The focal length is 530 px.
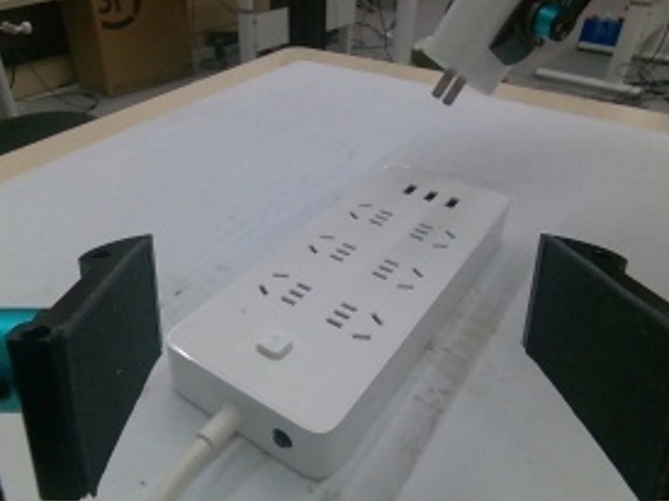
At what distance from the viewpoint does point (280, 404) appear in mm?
197

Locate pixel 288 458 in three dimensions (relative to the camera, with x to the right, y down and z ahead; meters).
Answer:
(-0.018, 0.082, 0.204)

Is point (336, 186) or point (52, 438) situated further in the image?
point (336, 186)

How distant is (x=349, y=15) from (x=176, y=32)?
87.3 centimetres

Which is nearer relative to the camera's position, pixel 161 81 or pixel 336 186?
pixel 336 186

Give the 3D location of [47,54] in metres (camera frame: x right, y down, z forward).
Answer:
(-1.348, -0.919, 2.393)

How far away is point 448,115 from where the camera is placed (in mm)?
530

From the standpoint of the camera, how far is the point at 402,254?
28.2 centimetres

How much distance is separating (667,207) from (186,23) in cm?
271.5

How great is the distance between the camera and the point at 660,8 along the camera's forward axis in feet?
9.286

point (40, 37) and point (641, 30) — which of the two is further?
point (641, 30)

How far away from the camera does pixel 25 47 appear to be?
2.298 meters

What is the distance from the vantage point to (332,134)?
481 millimetres

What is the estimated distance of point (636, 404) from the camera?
8.0cm

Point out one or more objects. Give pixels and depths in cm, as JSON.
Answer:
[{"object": "power strip", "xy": [346, 305], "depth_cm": 24.5}]

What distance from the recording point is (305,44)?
1493 mm

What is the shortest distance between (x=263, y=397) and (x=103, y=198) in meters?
0.246
